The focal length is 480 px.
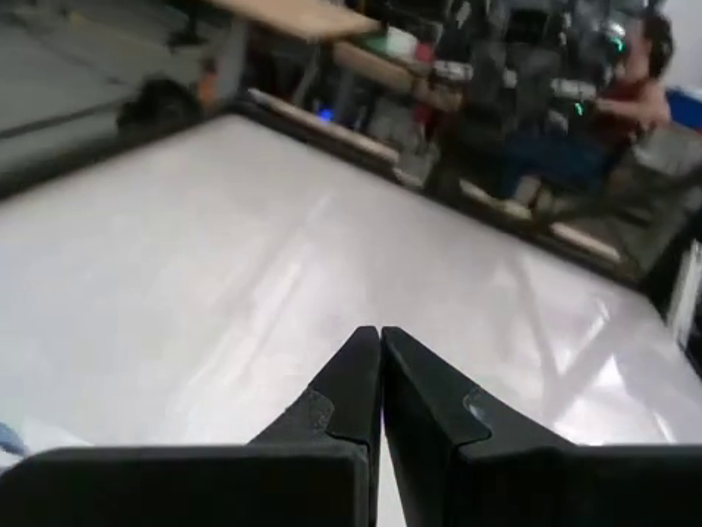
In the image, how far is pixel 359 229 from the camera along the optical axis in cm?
59.1

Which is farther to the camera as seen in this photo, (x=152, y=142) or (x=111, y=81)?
(x=111, y=81)

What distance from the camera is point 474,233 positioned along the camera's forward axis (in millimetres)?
727

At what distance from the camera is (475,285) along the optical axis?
584 millimetres

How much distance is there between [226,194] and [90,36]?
307.9 cm

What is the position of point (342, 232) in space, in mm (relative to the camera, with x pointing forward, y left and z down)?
(570, 10, -37)

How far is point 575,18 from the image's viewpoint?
0.52 meters

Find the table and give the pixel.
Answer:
[378,290]

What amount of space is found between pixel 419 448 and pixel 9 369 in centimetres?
28.3

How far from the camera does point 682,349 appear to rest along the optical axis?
2.130ft

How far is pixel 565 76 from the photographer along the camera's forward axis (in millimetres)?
527

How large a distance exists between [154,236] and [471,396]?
40.3 centimetres

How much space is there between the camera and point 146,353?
0.31 metres

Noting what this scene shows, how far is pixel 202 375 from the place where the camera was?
1.038 feet

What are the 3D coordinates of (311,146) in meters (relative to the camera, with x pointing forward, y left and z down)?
(0.778, 0.064, -0.189)

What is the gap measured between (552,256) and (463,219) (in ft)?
0.50

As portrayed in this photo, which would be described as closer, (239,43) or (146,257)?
(146,257)

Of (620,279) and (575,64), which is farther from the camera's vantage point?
(620,279)
